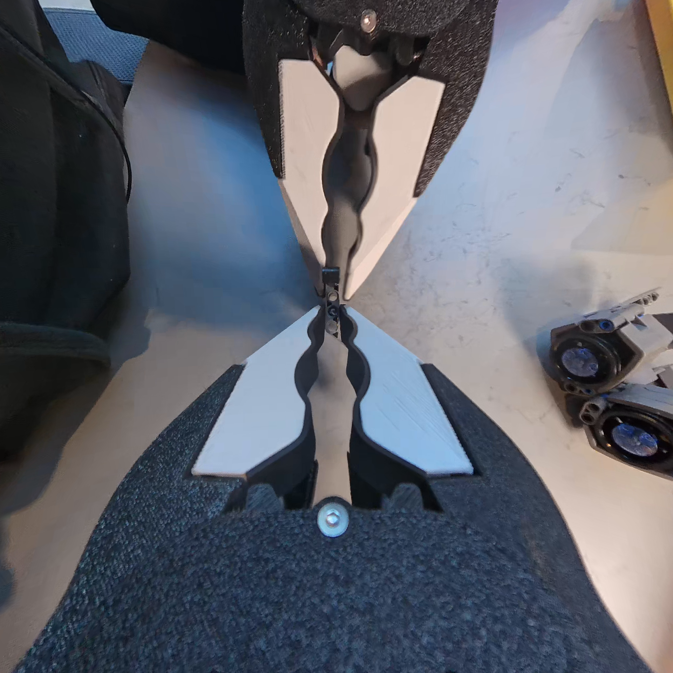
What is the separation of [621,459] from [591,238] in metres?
0.143

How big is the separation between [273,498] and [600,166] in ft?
0.989

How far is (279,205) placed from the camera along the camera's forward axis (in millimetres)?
192

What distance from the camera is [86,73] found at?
170mm

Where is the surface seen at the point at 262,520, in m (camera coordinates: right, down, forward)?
(-0.013, 0.033, 0.051)

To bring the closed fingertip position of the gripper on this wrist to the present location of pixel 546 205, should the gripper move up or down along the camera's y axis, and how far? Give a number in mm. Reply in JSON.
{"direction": "up", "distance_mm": 78}

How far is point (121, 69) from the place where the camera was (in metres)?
0.276

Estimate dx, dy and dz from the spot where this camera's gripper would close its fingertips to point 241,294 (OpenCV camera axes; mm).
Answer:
(-60, -12, 26)

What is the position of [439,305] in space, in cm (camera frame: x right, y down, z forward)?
(6.6, -2.0, 18.2)

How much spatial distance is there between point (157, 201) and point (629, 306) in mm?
283

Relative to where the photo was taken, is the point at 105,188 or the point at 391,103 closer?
the point at 391,103

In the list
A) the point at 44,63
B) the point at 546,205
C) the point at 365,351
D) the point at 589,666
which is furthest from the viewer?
the point at 546,205

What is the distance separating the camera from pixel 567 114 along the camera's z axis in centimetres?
21.7

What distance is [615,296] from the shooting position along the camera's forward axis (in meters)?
0.188

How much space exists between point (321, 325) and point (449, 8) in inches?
4.73

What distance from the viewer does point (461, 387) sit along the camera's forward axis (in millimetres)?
172

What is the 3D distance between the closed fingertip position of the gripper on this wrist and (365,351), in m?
0.056

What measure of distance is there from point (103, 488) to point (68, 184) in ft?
0.537

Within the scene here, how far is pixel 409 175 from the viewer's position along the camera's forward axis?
0.127 meters

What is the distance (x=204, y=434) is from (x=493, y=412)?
0.163 meters

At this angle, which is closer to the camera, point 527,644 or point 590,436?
point 527,644

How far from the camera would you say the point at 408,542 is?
49mm

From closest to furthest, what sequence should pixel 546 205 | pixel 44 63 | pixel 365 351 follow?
pixel 365 351 → pixel 44 63 → pixel 546 205

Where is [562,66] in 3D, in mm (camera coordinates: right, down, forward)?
(181, -216, 226)

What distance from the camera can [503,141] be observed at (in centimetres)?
20.9

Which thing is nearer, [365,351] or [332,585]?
[332,585]

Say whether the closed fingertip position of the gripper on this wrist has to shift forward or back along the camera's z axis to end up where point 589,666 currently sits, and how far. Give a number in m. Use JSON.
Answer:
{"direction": "back", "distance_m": 0.116}
